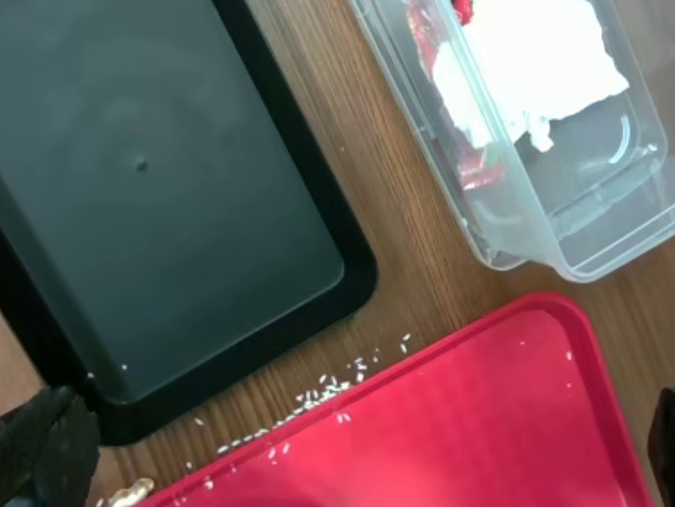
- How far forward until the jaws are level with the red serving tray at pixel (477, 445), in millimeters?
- Approx. 230 millimetres
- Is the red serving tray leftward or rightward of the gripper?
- Right
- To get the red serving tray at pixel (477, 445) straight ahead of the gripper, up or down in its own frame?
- Down
